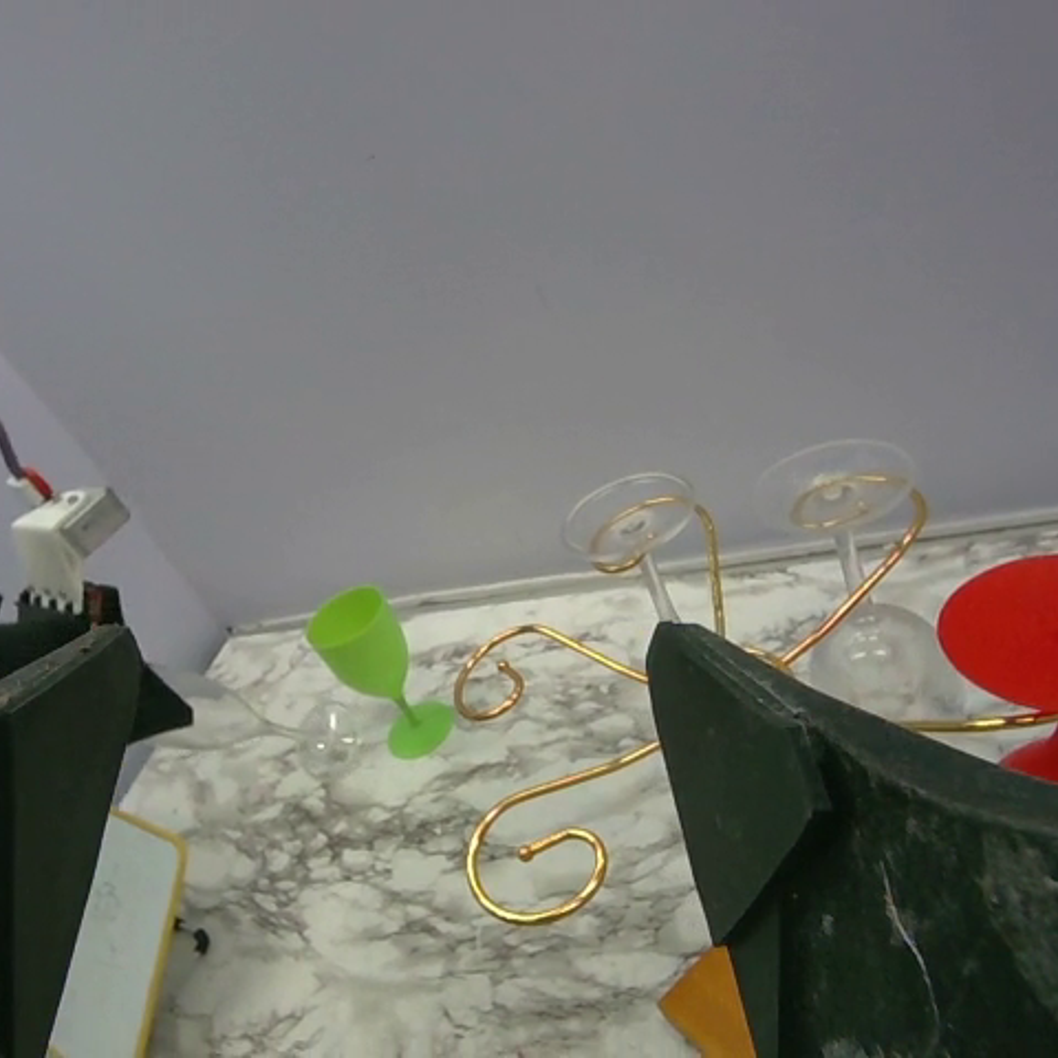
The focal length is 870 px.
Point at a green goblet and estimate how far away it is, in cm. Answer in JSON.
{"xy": [355, 633], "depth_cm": 84.0}
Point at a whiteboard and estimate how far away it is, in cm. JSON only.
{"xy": [131, 909], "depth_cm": 72.9}
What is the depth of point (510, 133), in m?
0.71
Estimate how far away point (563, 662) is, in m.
0.89
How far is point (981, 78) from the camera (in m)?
0.59
